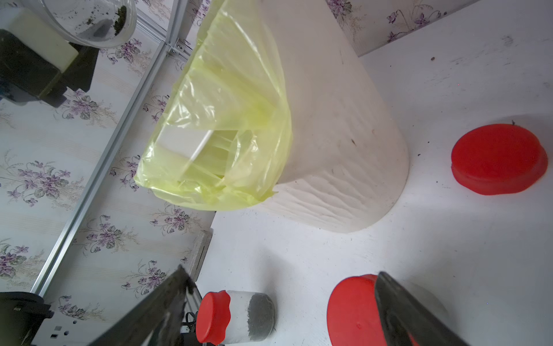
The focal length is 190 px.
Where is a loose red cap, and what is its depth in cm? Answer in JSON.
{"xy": [498, 159], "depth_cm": 20.0}
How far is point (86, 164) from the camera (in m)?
0.60
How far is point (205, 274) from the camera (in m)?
0.66
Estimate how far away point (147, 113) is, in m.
0.69
